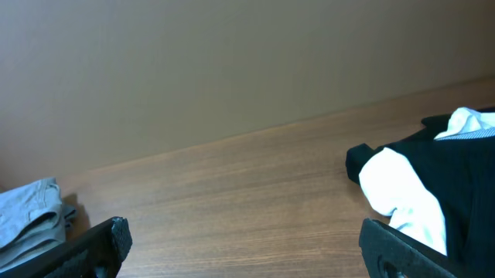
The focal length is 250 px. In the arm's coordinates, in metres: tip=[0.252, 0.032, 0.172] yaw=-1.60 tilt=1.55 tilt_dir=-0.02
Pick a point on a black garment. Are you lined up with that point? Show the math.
Black garment: at (452, 163)
Spot straight below the gripper: below the image
Offset right in the image ~ 0.219 m
Offset up in the image ~ 0.199 m
Image right, in the arm's axes = (cos(yaw), sin(yaw)) = (cos(-1.60), sin(-1.60)) = (-0.029, -1.000)
Image up, in the arm's axes = (-sin(yaw), cos(yaw)) = (1.000, -0.029)
Move = offset right * image right + offset up * image up = 0.219 * (-0.029, -1.000) + 0.199 * (1.000, -0.029) = (0.193, -0.225) m
Target = tip + move = (0.252, 0.032) + (0.193, -0.225) = (0.445, -0.193) m
Length of the move = sqrt(0.193**2 + (-0.225)**2) = 0.296 m
Lined up (within 0.02 m)? 0.296 >= 0.02, so no
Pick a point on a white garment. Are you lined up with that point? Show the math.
White garment: at (399, 197)
Spot straight below the gripper: below the image
Offset right in the image ~ 0.131 m
Offset up in the image ~ 0.153 m
Image right, in the arm's axes = (cos(yaw), sin(yaw)) = (cos(-1.60), sin(-1.60)) = (-0.029, -1.000)
Image up, in the arm's axes = (-sin(yaw), cos(yaw)) = (1.000, -0.029)
Move = offset right * image right + offset up * image up = 0.131 * (-0.029, -1.000) + 0.153 * (1.000, -0.029) = (0.149, -0.135) m
Target = tip + move = (0.252, 0.032) + (0.149, -0.135) = (0.401, -0.103) m
Length of the move = sqrt(0.149**2 + (-0.135)**2) = 0.201 m
Lined up (within 0.02 m)? 0.201 >= 0.02, so no
